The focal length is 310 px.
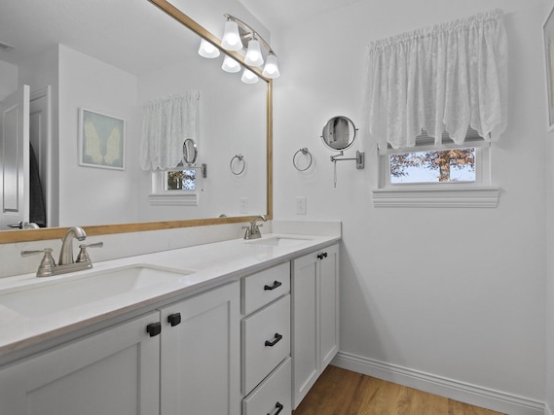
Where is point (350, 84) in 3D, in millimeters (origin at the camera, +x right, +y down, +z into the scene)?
(498, -840, 2089)

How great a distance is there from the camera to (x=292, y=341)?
1.52 meters

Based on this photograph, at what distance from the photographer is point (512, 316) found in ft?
5.44

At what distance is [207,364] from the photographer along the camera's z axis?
39.1 inches

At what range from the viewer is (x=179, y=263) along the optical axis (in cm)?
124

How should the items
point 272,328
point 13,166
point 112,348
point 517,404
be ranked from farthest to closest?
point 517,404 > point 272,328 > point 13,166 > point 112,348

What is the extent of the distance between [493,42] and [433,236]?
1.10 metres

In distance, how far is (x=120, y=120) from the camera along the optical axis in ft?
4.44

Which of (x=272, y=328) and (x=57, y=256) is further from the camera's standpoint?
(x=272, y=328)

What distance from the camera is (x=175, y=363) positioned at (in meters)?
0.88

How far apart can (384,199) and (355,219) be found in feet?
0.74

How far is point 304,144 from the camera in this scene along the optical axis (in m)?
2.26

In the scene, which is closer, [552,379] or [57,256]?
[57,256]

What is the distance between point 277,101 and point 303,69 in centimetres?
30

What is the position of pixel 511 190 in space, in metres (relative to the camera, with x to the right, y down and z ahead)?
(1.27, -0.09, 1.64)

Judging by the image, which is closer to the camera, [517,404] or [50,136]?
[50,136]

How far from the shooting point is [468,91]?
1.68 m

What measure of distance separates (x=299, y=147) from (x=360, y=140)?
461 mm

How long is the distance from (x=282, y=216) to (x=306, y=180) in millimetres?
332

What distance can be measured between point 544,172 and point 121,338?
201cm

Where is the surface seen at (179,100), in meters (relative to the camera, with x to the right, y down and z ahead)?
(-0.52, -0.57, 1.66)

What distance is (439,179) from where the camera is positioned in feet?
6.19

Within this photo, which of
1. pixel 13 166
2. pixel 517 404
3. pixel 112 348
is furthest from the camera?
pixel 517 404
